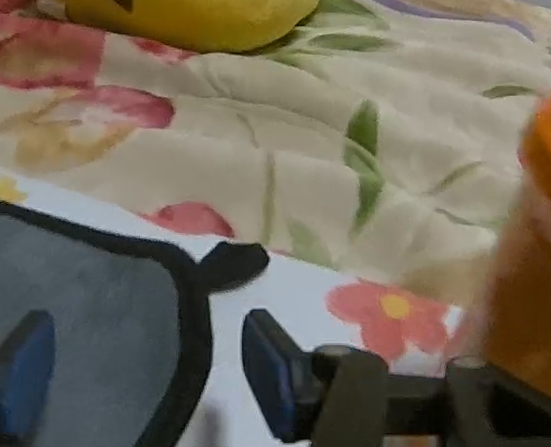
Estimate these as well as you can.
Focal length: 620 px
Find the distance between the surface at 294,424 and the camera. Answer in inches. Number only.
3.9
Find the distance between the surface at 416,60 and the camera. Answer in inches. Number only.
20.4
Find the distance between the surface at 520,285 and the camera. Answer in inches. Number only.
5.3
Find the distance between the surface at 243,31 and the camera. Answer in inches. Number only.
17.5
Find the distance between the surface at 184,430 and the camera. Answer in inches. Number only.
7.0
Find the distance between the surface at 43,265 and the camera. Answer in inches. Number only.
8.3
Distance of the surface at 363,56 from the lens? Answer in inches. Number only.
19.6
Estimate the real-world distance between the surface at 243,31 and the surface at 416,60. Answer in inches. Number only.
6.5
